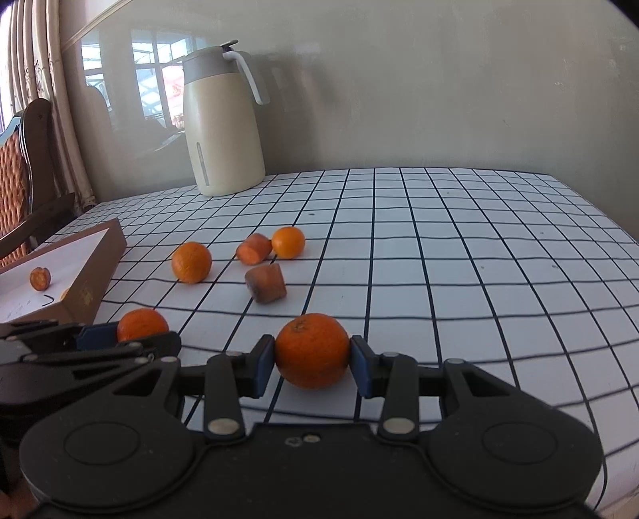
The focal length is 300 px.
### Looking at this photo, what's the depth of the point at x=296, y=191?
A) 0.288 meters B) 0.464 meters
B)

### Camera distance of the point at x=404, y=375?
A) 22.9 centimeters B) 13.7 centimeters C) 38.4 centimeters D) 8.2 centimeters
D)

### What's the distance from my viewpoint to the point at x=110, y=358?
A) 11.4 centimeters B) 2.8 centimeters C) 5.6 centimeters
A)

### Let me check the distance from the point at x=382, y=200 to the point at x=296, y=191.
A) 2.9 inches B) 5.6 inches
B)

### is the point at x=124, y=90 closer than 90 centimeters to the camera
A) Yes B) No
A)

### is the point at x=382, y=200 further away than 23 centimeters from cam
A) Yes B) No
A)

